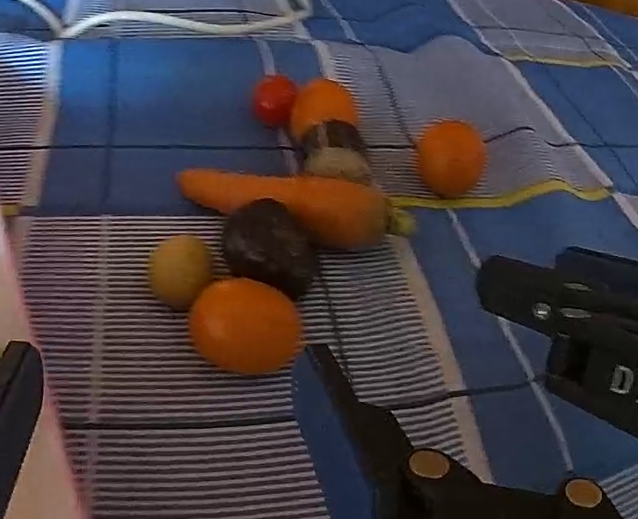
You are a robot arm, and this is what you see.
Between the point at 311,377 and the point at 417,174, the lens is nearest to the point at 311,377.
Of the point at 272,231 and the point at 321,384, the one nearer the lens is the point at 321,384.
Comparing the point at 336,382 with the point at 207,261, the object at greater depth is the point at 207,261.
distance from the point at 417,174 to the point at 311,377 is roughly 0.207 metres
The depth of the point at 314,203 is 0.233 metres.
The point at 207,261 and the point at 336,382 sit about 0.115 metres from each other.
